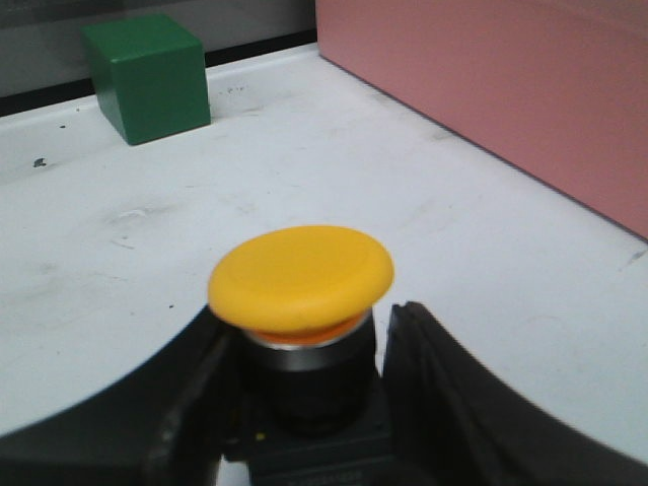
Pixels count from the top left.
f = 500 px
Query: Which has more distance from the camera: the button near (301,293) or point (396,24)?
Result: point (396,24)
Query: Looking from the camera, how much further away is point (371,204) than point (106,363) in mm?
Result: 72
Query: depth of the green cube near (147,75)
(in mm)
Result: 250
